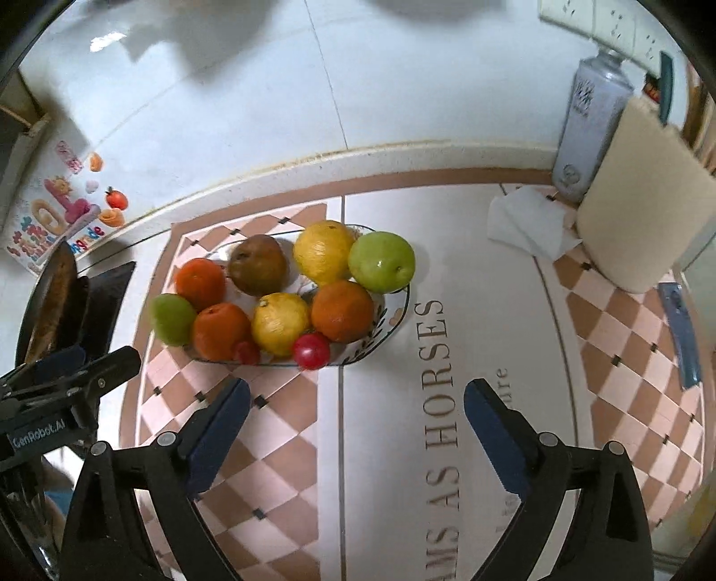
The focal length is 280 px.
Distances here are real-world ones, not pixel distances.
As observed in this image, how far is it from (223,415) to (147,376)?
0.322m

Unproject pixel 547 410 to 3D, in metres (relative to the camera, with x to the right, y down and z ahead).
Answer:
(0.178, 0.100, 0.198)

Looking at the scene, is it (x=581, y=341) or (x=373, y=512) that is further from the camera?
(x=581, y=341)

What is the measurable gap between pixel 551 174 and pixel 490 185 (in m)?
0.123

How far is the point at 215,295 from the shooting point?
0.287 meters

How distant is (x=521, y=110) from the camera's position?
0.259 m

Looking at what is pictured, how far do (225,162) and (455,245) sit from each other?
0.345 metres

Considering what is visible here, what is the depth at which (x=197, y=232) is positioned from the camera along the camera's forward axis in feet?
1.317

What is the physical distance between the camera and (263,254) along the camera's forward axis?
0.259 metres

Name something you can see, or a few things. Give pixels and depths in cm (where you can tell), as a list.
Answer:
- spray can (591,125)
- paper towel roll (645,197)
- loose tissue (528,224): 27.7 cm
- white lettered mat (483,358): 23.5 cm

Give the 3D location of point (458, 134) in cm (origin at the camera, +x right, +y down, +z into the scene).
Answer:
(14.1, -23.5, 31.4)

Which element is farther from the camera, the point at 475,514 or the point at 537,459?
the point at 475,514

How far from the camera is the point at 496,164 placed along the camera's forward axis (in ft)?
1.115

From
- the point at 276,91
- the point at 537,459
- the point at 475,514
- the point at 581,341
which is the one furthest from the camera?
the point at 276,91

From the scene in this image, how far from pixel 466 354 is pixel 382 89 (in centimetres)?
31.6

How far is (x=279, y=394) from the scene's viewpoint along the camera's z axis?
0.255 m

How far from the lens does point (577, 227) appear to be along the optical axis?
0.269 meters

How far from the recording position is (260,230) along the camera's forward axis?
366 mm
